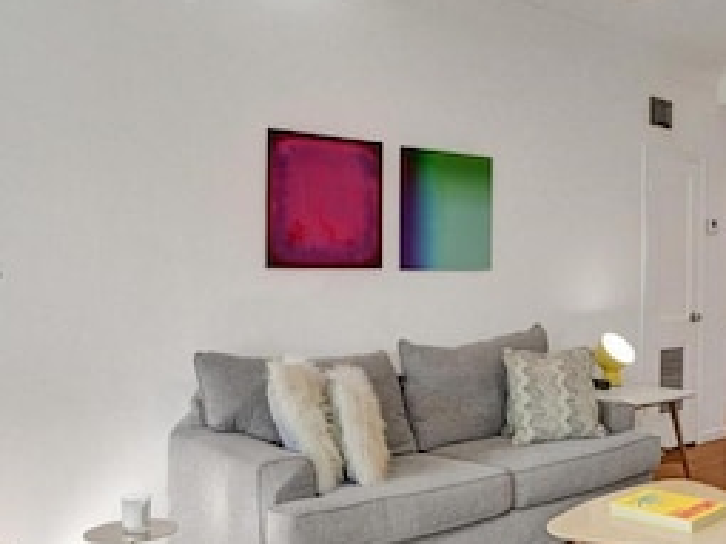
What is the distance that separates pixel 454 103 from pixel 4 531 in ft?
9.20

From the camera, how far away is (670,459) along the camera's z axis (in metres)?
5.57

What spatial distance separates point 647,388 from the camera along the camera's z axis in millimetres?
5026

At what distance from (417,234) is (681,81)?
2.63 metres

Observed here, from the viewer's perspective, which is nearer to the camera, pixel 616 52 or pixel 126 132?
pixel 126 132

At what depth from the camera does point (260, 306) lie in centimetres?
408

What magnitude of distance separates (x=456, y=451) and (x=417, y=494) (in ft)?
2.27

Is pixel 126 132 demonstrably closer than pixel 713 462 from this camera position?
Yes

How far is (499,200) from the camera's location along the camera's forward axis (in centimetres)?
486

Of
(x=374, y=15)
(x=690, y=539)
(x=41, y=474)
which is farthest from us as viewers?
(x=374, y=15)

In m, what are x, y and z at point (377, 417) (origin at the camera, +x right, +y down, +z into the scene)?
(0.08, 0.58, 3.56)

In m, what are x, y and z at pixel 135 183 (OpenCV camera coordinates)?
(-0.88, -0.35, 3.77)

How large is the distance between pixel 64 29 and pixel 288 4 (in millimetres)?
1003

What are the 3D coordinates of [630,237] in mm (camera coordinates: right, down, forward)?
(1773, -226, 5535)

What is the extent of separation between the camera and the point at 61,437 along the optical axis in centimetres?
360

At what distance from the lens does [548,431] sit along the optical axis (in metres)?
4.07

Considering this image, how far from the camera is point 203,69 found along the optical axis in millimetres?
3928

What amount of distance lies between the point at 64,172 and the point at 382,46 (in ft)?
5.39

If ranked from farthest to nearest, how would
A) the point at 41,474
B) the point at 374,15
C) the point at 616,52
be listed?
the point at 616,52, the point at 374,15, the point at 41,474

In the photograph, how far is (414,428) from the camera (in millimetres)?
4056

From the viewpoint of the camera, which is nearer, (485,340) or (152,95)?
(152,95)

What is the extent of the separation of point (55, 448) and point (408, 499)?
1.35 meters

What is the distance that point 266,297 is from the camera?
161 inches
